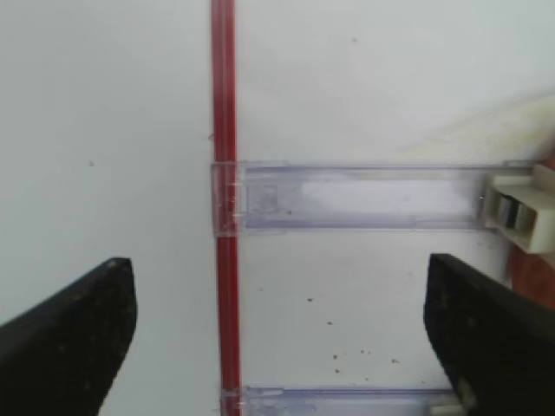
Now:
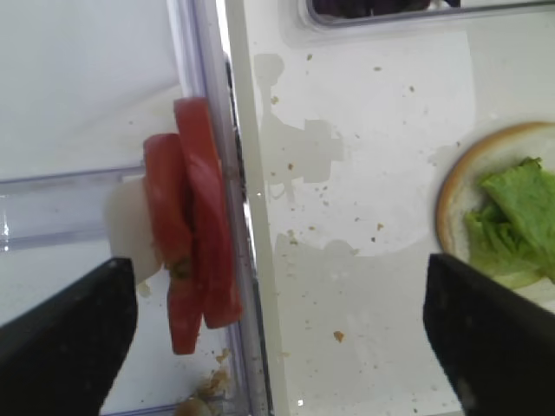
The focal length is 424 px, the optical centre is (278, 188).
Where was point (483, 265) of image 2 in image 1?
out of view
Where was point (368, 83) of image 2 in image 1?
out of view
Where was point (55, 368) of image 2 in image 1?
on the gripper
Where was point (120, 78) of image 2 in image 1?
[513, 78]
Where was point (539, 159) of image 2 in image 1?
out of view
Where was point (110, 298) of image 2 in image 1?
on the gripper
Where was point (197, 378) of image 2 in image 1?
hidden
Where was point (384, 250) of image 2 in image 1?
out of view
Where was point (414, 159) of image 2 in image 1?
out of view
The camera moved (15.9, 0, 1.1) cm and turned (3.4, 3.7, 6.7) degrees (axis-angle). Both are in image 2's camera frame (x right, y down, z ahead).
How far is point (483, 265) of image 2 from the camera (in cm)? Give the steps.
Same point in image 1: out of view, so can't triangulate
Estimated depth ≈ 20.9 cm
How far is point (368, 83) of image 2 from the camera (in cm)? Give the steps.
Same point in image 1: out of view, so can't triangulate
Estimated depth ≈ 20.0 cm
